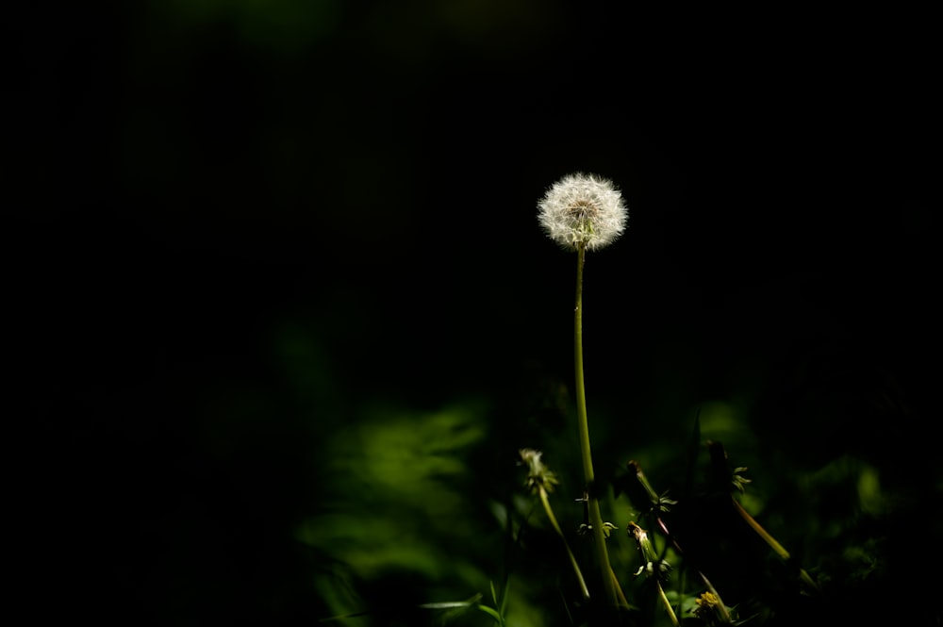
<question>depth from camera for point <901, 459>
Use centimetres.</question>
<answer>32.3 centimetres</answer>
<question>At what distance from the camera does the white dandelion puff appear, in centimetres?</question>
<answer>33.6 centimetres</answer>
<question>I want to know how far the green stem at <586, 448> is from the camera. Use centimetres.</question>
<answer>28.1 centimetres</answer>
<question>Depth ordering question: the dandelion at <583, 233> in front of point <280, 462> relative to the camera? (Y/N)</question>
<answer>Y</answer>
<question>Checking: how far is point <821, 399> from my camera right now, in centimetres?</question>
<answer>39.9 centimetres</answer>
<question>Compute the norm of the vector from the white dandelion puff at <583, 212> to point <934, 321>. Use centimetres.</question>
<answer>31.7 centimetres</answer>
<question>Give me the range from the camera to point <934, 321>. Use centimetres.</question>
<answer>47.7 centimetres</answer>
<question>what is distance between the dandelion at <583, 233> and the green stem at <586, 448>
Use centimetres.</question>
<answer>10.3 centimetres</answer>
